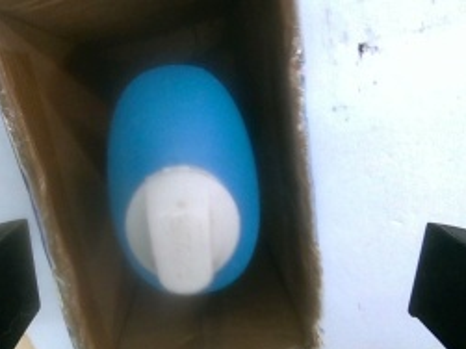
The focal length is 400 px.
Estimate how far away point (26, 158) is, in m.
0.141
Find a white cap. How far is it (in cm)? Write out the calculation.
Pixel: (182, 214)
Opposite edges: (142, 184), (222, 264)
Apparent size = √((222 − 142)² + (264 − 184)²) = 113 px
Real size ≈ 3.2 cm
Distance = focal length × real size ÷ apparent size = 400 × 3.2 ÷ 113 = 11.3 cm
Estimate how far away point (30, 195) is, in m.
0.145
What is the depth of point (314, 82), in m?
0.281
